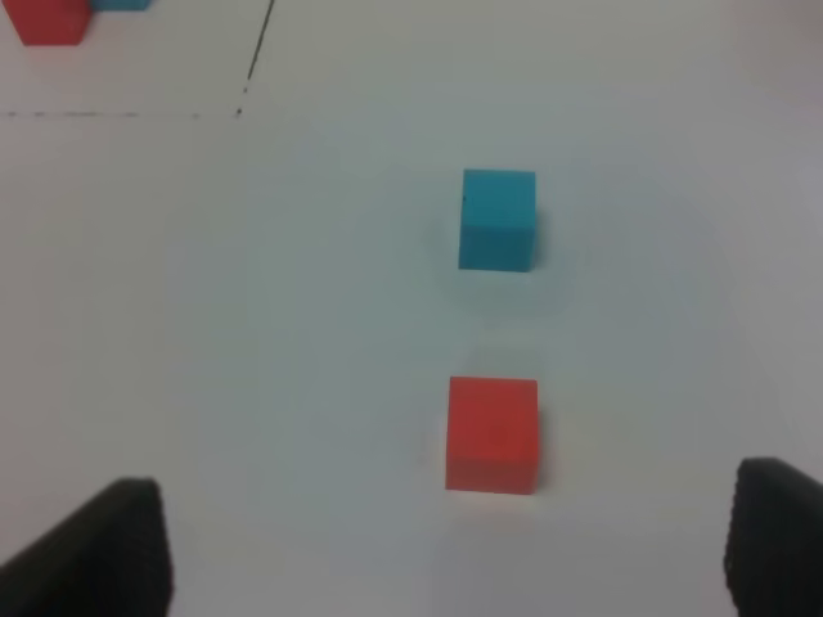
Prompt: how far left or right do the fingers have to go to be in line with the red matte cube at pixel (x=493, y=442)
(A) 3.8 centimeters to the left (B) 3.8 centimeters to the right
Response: B

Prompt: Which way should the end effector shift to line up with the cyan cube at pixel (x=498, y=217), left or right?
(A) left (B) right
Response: B

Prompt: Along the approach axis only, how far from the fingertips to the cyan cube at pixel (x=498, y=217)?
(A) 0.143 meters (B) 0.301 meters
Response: B

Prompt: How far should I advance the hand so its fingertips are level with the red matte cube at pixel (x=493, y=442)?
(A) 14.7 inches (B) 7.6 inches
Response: B

